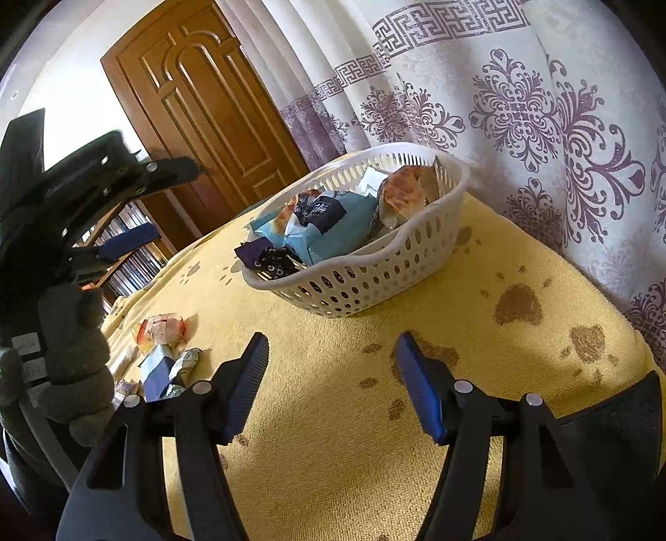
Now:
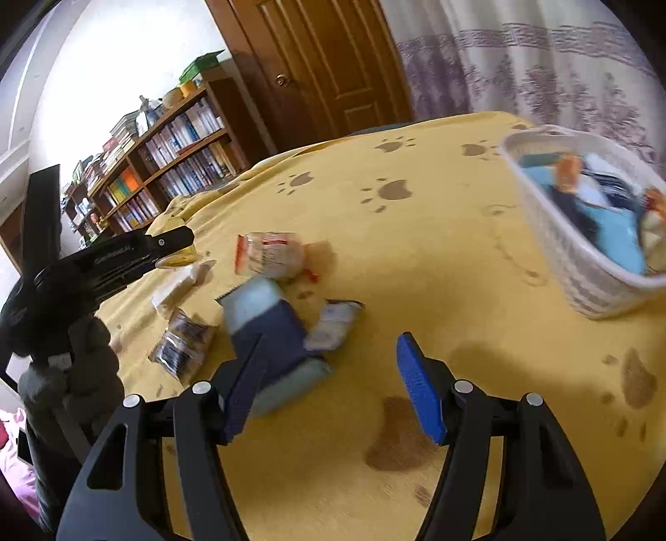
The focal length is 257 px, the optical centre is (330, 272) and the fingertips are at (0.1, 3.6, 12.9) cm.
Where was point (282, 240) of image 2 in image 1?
[164, 319]
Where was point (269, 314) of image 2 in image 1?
[158, 366]
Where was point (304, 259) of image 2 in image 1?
[181, 329]
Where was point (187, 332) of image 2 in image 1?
[125, 390]
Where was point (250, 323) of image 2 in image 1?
[150, 374]
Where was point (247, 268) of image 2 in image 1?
[145, 340]
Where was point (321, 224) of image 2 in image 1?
[197, 302]
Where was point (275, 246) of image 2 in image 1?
[159, 323]
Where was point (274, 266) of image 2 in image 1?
[160, 337]
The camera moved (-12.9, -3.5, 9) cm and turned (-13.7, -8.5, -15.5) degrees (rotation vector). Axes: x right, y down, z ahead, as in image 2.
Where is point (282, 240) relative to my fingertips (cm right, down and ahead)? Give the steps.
In image 1: (164, 319)
Lens distortion: too large to triangulate
Depth ≈ 21.4 cm
Right of the camera = (x - centre x) × depth / focal length = (282 - 330) × 21.4 / 257 = -4.0 cm
Down from the camera = (y - centre y) × depth / focal length = (240 - 272) × 21.4 / 257 = -2.7 cm
From the fingertips = (right, down, depth) - fingertips = (-4.0, -2.7, 21.4) - (0.1, 3.6, 12.9) = (-4.1, -6.3, 8.5) cm
Between the fingers? no
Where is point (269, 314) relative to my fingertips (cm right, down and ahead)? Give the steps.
In image 1: (158, 366)
Lens distortion: too large to triangulate
Depth ≈ 18.4 cm
Right of the camera ≈ -4.5 cm
Down from the camera ≈ 3.1 cm
From the fingertips = (right, down, depth) - fingertips = (-4.5, 3.1, 18.4) - (0.1, 3.6, 12.9) = (-4.6, -0.5, 5.5) cm
Between the fingers? no
